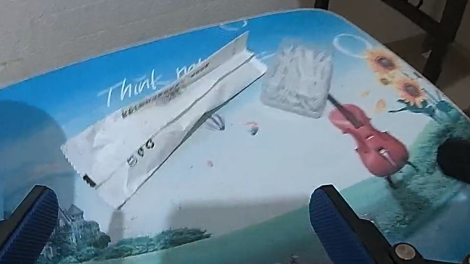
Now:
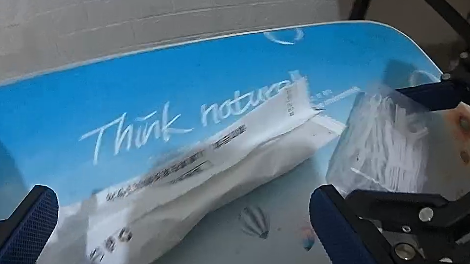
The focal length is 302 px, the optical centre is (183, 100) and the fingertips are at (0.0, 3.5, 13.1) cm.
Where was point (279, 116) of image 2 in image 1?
[227, 58]
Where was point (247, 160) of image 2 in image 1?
[209, 93]
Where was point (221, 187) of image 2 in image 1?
[195, 113]
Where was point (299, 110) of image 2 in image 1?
[239, 53]
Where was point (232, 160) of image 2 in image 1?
[199, 94]
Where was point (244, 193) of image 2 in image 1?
[208, 112]
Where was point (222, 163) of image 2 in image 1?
[193, 95]
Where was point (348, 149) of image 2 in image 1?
[271, 75]
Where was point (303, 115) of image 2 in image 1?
[242, 57]
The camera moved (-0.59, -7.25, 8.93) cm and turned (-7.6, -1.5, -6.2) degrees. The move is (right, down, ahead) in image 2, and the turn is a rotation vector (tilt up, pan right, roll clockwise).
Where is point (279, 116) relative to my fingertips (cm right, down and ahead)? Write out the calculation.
In image 1: (227, 58)
Lens distortion: small
Corrected for the turn = (227, 58) rotated by (7.6, 1.5, 6.2) degrees = (243, 22)
Parallax in y = 22 − 116 = -94 px
Pixels from centre = 22 − 100 = -78 px
Depth = (focal length × move down − pixels from centre × move ahead) / parallax = (302 × (-7.25) − (-78) × 8.93) / (-94) = (-2189.5 − (-696.54)) / (-94) = -1492.96 / (-94) = 15.9 cm
Right of the camera ≈ 5.2 cm
Down from the camera ≈ 0.9 cm
Offset = (right, down, depth) − fingertips = (5.2, 0.9, 15.9) − (0.0, 3.5, 13.1) = (5.2, -2.6, 2.8) cm
Would closing now pinch that exact spot? no
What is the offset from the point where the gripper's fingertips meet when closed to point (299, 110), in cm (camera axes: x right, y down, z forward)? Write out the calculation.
In image 1: (239, 53)
Lens distortion: small
Corrected for the turn = (239, 53) rotated by (7.6, 1.5, 6.2) degrees = (256, 18)
Parallax in y = 18 − 110 = -92 px
Pixels from centre = 18 − 100 = -82 px
Depth = (focal length × move down − pixels from centre × move ahead) / parallax = (302 × (-7.25) − (-82) × 8.93) / (-92) = (-2189.5 − (-732.26)) / (-92) = -1457.24 / (-92) = 15.8 cm
Right of the camera ≈ 6.4 cm
Down from the camera ≈ 0.6 cm
Offset = (right, down, depth) − fingertips = (6.4, 0.6, 15.8) − (0.0, 3.5, 13.1) = (6.4, -2.9, 2.7) cm
Would closing now pinch that exact spot? no
